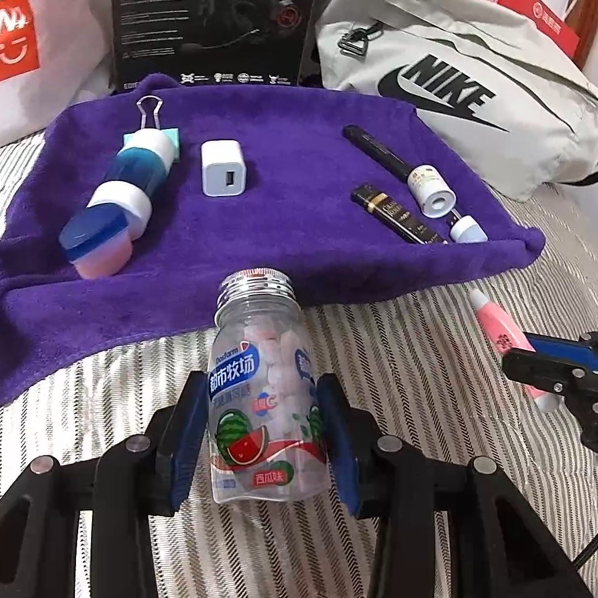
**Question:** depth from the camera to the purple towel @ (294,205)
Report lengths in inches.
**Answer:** 8.3 in.

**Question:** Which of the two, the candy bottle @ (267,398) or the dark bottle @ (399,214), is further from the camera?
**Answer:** The dark bottle.

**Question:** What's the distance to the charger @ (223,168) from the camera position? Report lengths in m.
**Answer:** 0.192 m.

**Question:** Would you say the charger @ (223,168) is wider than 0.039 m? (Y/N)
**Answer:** N.

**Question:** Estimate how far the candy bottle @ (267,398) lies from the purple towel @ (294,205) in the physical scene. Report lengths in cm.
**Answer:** 15.3 cm.

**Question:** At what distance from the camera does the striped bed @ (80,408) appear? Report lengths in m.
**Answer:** 0.130 m.

